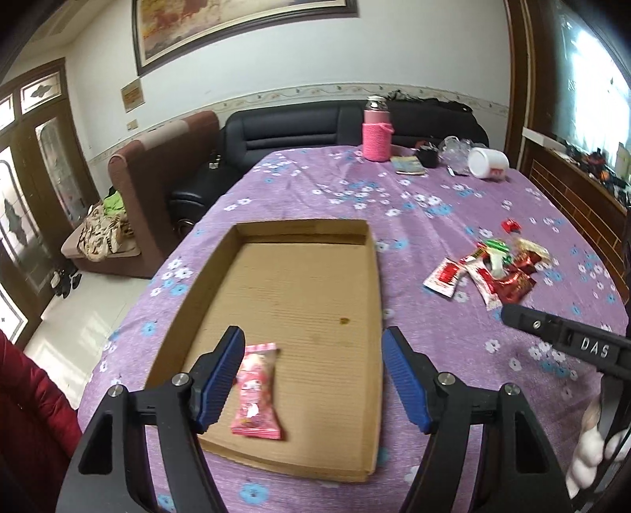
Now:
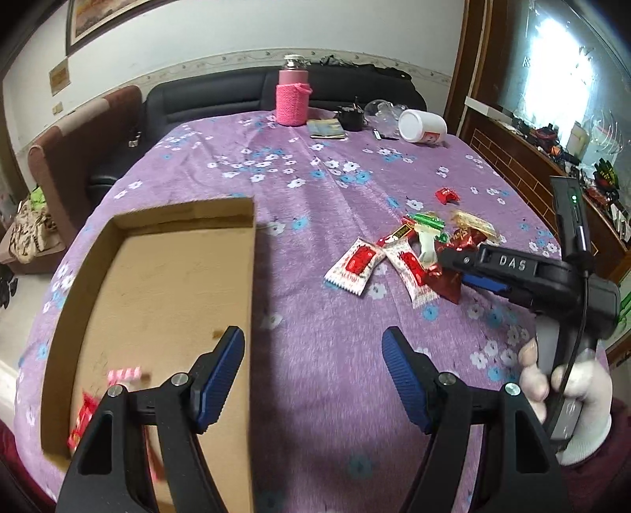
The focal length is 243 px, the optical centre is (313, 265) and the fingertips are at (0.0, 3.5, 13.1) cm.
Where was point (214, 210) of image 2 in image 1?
[333, 228]
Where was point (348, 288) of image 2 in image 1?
[442, 292]
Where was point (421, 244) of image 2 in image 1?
[492, 263]
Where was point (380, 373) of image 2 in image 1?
[464, 355]
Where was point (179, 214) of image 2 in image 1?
[301, 228]
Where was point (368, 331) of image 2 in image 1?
[456, 325]
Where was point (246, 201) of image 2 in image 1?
[362, 223]
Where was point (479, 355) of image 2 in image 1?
[535, 349]
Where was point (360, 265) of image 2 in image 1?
[449, 276]
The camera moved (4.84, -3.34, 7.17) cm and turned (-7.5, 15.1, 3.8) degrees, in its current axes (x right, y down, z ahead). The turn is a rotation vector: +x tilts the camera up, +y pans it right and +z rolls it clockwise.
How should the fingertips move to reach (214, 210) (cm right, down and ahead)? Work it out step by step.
Same point in image 1: (333, 228)
Lens distortion: too large to triangulate
Depth by eye ≈ 25.7 cm
Right of the camera ≈ -11.4 cm
Down from the camera ≈ -6.4 cm
Offset = (right, down, depth) − fingertips = (-11.4, -6.4, 25.7) − (0.0, 3.5, 13.1) = (-11.4, -9.9, 12.6) cm
Between the fingers? no
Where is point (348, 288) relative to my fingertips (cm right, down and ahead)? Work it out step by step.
Same point in image 1: (442, 292)
Lens distortion: too large to triangulate
Depth by eye ≈ 22.5 cm
Right of the camera = (x − centre x) × depth ÷ focal length = (348 − 313) × 22.5 ÷ 243 = 3.2 cm
Down from the camera = (y − centre y) × depth ÷ focal length = (288 − 265) × 22.5 ÷ 243 = 2.1 cm
Offset = (right, down, depth) − fingertips = (3.2, 2.1, 22.5) − (0.0, 3.5, 13.1) = (3.2, -1.4, 9.4) cm
Between the fingers? no
